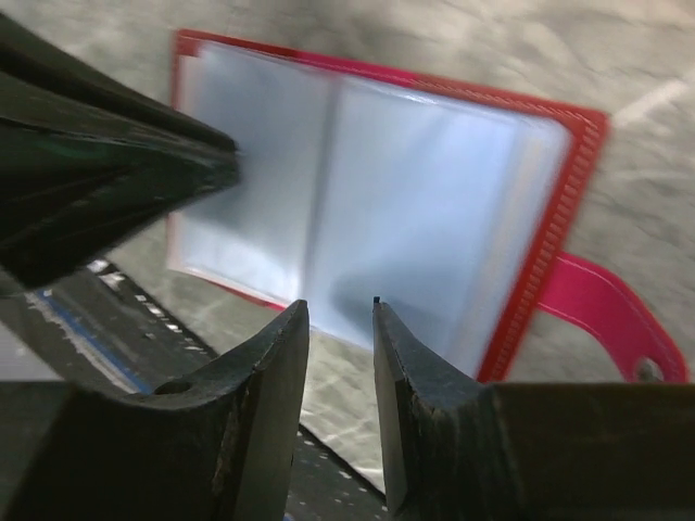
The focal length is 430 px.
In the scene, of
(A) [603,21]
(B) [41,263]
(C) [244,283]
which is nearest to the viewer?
(A) [603,21]

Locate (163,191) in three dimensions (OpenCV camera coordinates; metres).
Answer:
(-0.066, -0.023, 0.147)

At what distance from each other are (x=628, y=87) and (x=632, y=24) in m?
0.015

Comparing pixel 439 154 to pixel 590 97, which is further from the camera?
pixel 439 154

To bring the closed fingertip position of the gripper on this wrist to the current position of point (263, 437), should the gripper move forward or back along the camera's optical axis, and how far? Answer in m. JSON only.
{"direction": "back", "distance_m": 0.071}

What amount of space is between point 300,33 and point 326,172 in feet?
0.160

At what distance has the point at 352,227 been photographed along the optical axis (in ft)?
0.526

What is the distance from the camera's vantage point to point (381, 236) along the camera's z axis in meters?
0.156

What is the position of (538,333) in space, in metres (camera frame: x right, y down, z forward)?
(0.063, 0.026, 0.147)

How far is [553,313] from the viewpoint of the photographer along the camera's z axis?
0.464 feet

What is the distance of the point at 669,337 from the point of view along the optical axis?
0.129 metres

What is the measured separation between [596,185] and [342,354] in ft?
0.385

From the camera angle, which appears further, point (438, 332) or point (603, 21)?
point (438, 332)

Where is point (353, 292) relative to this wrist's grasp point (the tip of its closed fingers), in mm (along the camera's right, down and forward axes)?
(5, -5, 19)

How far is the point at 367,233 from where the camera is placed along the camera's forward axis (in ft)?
0.520

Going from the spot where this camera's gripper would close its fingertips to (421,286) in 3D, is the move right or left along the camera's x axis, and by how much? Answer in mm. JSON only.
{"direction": "right", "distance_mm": 29}

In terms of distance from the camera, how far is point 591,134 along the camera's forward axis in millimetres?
121

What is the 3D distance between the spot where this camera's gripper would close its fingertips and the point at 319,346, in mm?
48

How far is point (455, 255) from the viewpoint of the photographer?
0.483 feet

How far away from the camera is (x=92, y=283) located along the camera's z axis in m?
0.248

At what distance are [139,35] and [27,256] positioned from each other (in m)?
0.106

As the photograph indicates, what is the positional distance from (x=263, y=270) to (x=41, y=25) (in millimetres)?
160

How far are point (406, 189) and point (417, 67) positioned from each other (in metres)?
0.039

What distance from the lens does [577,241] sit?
0.132m

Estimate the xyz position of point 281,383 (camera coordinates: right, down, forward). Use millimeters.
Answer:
(-16, 28, 95)

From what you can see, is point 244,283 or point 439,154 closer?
point 439,154

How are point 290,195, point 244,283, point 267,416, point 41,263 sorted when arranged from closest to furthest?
point 267,416 < point 41,263 < point 290,195 < point 244,283
